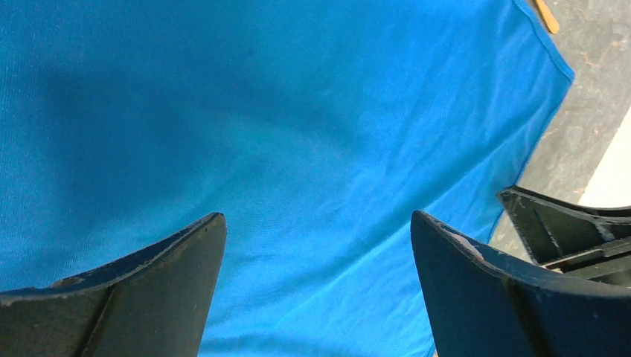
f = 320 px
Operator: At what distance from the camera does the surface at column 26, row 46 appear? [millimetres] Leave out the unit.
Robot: 106
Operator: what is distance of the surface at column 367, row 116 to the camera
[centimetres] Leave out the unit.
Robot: 20.9
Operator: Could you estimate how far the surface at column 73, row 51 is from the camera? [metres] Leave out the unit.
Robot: 0.113
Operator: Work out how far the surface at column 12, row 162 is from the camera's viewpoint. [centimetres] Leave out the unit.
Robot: 11.5
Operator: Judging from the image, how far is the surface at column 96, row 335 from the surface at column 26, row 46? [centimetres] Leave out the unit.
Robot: 10.2
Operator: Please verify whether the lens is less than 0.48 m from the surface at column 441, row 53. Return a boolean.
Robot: True
